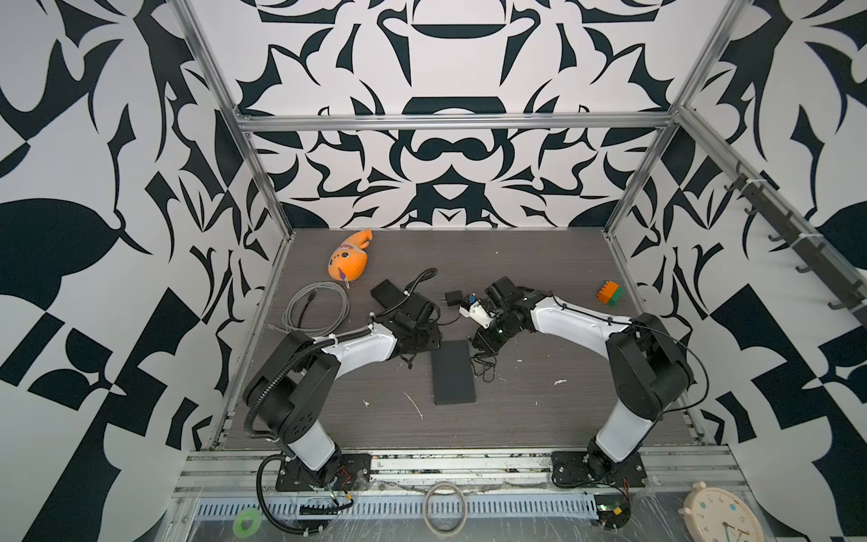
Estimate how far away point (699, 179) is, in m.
0.886
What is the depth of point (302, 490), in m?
0.728
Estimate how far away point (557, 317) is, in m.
0.610
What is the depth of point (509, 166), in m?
1.104
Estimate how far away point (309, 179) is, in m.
1.123
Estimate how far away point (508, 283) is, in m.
0.769
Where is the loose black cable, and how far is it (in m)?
(313, 292), 1.052 m
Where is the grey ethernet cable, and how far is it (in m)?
(318, 309), 1.027 m
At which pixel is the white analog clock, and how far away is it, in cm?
(713, 506), 69.3 cm
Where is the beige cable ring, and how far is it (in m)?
(439, 485), 0.721 m
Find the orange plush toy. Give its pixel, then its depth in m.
(347, 264), 1.035 m
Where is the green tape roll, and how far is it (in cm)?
(251, 517), 69.6 cm
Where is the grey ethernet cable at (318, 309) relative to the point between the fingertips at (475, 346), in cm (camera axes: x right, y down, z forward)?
-45.8, -8.4, 11.4
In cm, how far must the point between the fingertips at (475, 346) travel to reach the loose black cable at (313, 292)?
51.8
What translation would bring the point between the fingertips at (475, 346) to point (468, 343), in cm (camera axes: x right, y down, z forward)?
-1.7, -0.6, 0.9
